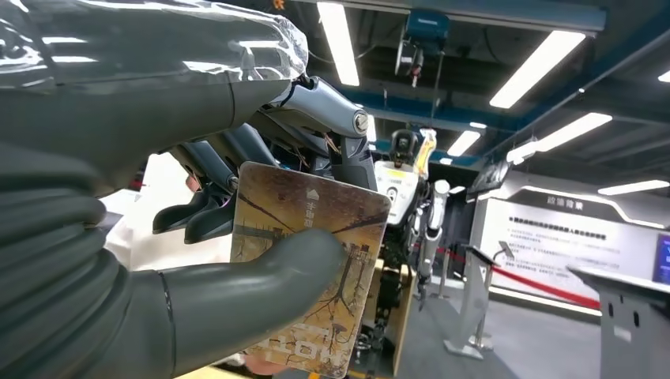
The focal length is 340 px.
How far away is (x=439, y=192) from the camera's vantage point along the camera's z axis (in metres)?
2.04

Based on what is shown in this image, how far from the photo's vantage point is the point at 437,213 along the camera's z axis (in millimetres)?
2041

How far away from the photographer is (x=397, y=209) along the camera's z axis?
2.02m

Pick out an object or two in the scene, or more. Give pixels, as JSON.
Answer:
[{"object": "room key", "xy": [360, 221]}]
